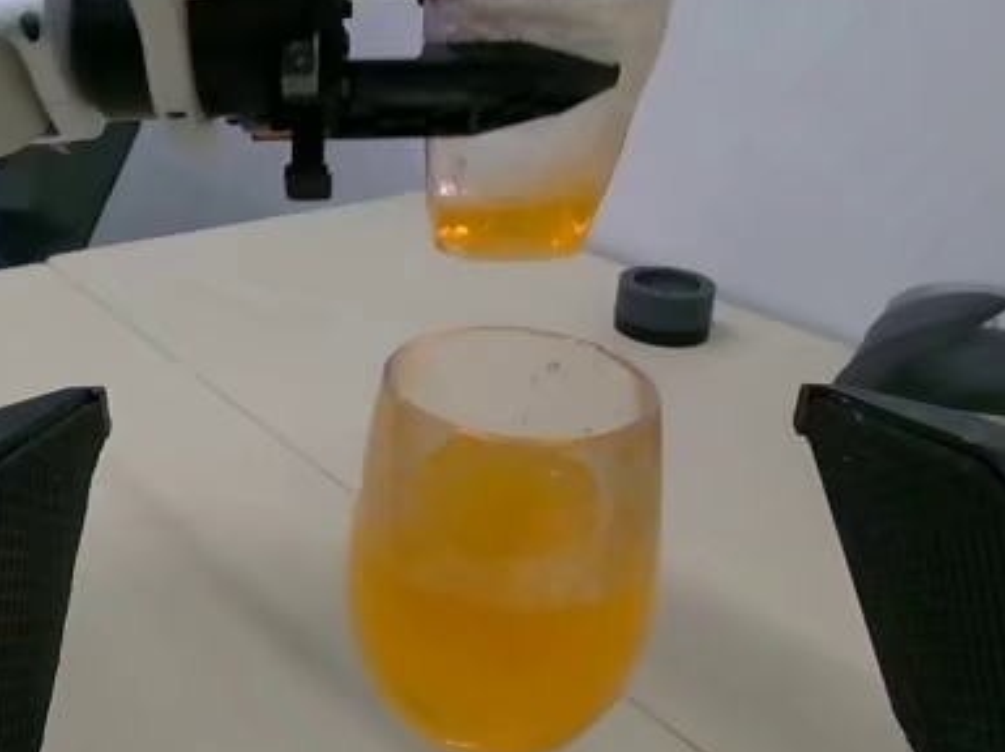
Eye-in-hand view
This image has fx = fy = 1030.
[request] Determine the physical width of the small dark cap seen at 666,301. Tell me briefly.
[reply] About 6.2 cm, judging by the image.
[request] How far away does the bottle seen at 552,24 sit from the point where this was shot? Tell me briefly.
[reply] The camera is 25.3 cm from the bottle seen at 552,24.
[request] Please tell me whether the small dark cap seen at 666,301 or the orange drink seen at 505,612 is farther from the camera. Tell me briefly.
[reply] the small dark cap
